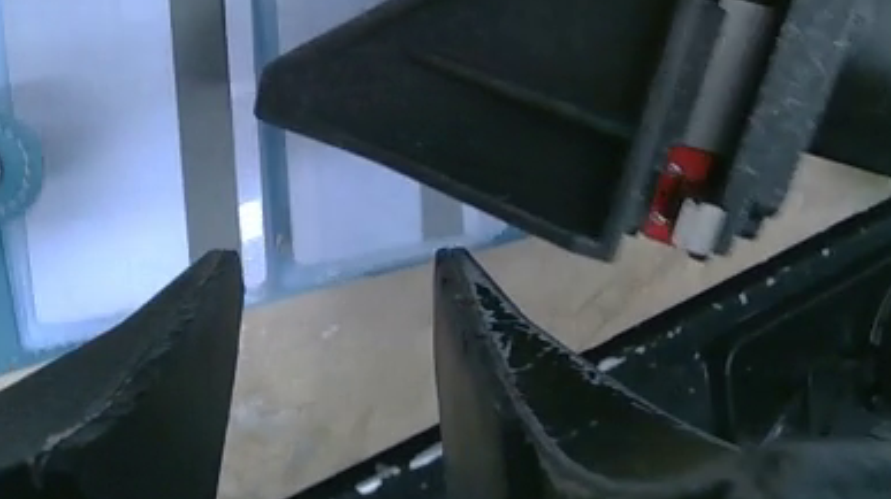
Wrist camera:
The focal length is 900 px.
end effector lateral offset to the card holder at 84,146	left by 2.3 inches
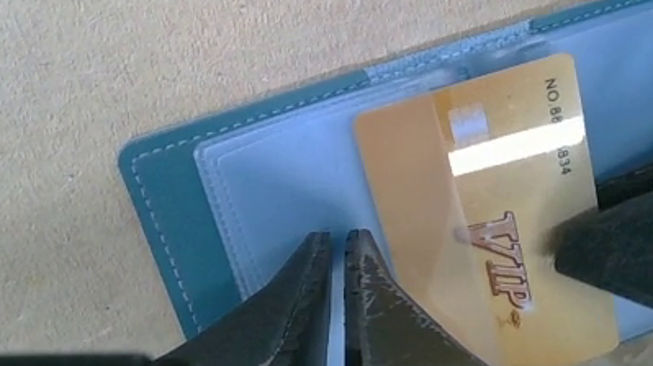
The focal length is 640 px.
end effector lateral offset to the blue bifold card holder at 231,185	left by 0.9 inches
